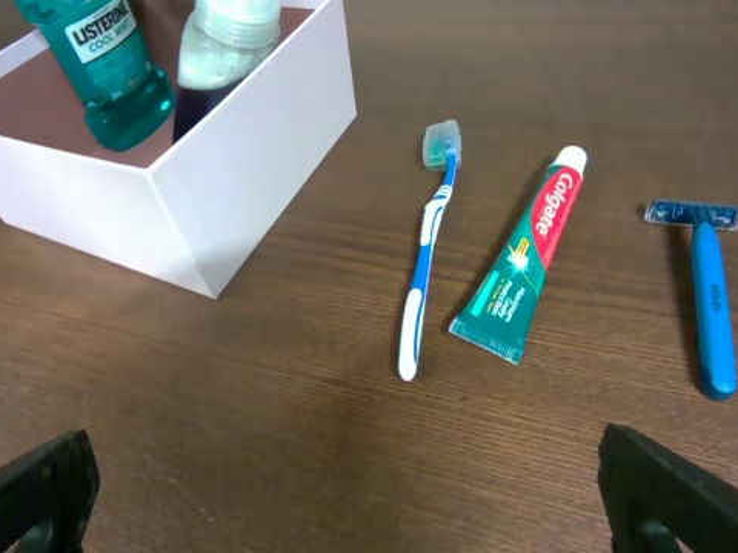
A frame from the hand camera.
Judging by the camera image, is 'the gripper is not to the left of the teal bottle located at (88, 28)' true or false?
true
Would panning the wrist camera slightly left bring the teal bottle located at (88, 28) nearer the image centre?
yes
If you read the image row by row starting at the top edge, which of the teal bottle located at (88, 28) or the toothbrush located at (443, 139) comes up first?
the teal bottle
If this photo were flipped upside down, would the teal bottle located at (88, 28) appear above the toothbrush located at (443, 139)?
no
